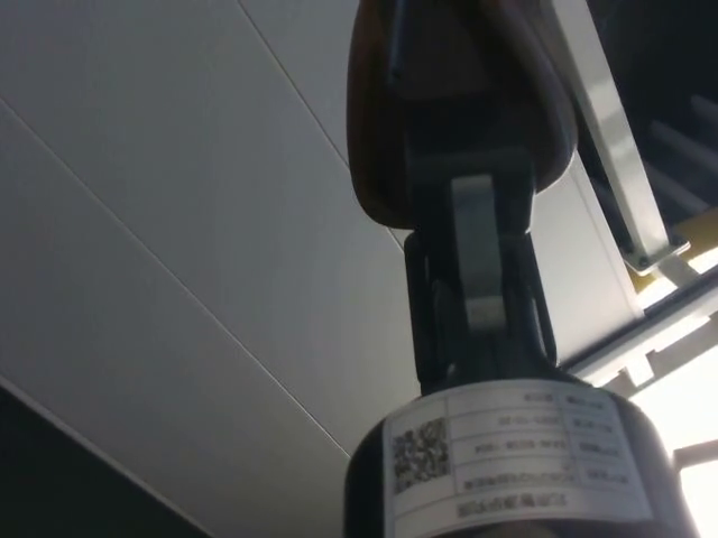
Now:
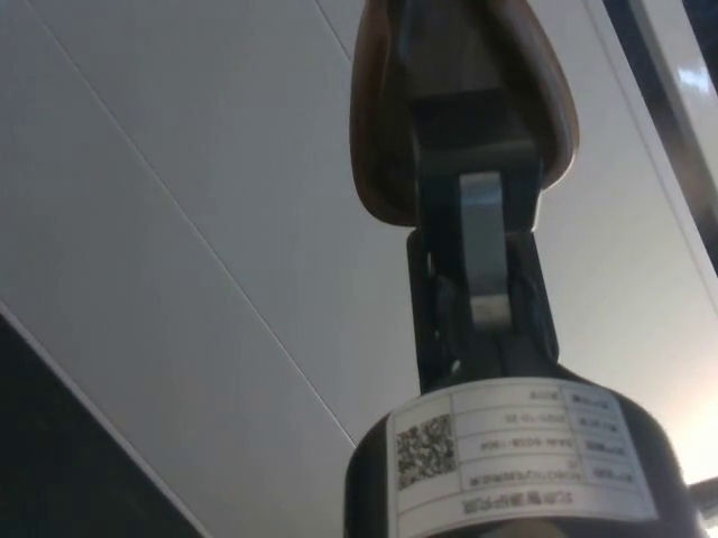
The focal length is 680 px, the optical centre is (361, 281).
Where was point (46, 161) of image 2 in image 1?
out of view
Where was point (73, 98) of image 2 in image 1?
out of view
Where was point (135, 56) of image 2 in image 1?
out of view
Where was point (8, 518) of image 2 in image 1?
out of view
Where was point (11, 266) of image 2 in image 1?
out of view
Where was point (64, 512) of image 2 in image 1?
out of view
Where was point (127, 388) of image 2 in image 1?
out of view
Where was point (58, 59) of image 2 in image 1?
out of view
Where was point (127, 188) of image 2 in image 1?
out of view
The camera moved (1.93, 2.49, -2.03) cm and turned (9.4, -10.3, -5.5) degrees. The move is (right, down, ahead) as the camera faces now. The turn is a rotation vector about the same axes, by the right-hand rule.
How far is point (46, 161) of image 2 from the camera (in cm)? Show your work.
Match in image 1: out of view, so can't triangulate
Depth by eye ≈ 122.3 cm
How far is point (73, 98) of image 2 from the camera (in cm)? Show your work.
Match in image 1: out of view, so can't triangulate
Depth by eye ≈ 118.0 cm
